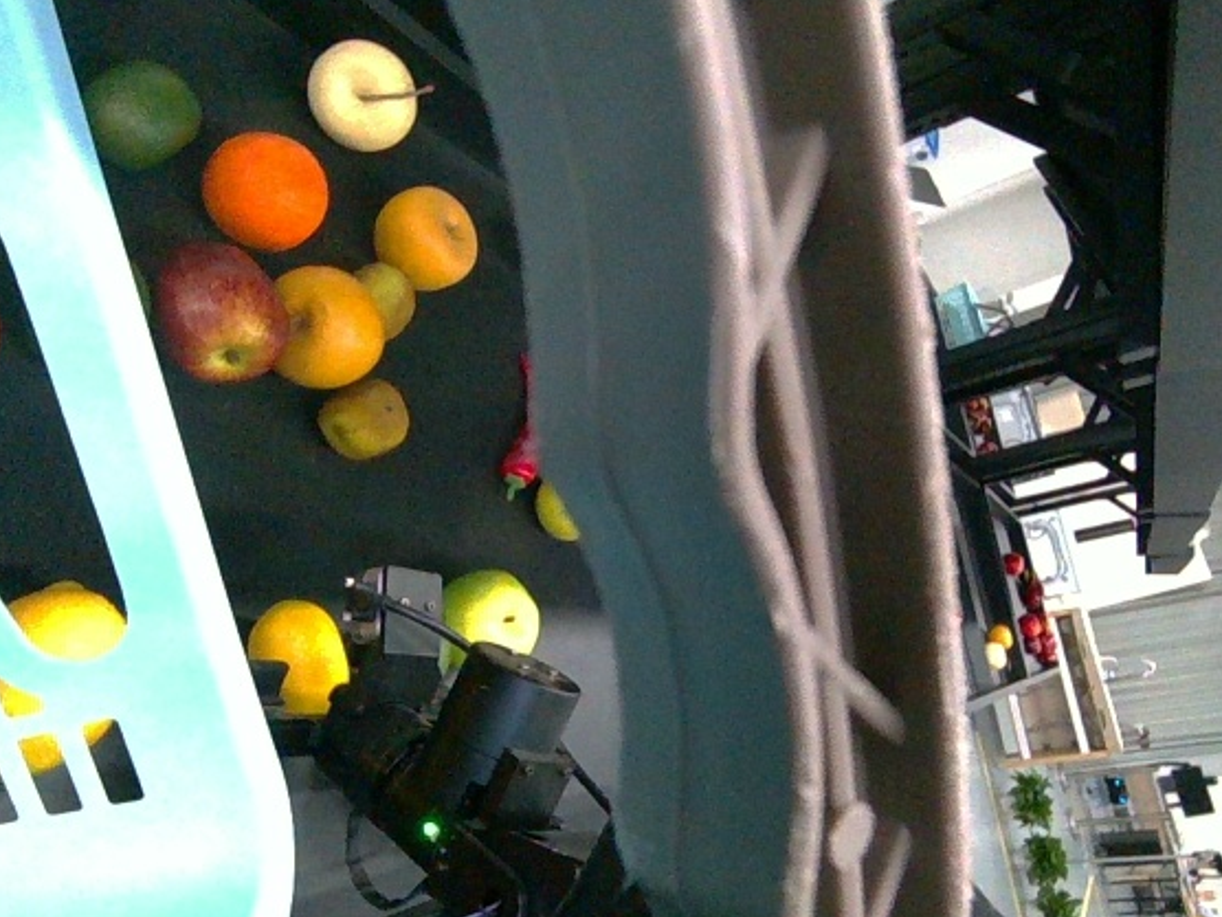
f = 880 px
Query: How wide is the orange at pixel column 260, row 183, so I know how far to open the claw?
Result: 0.077 metres
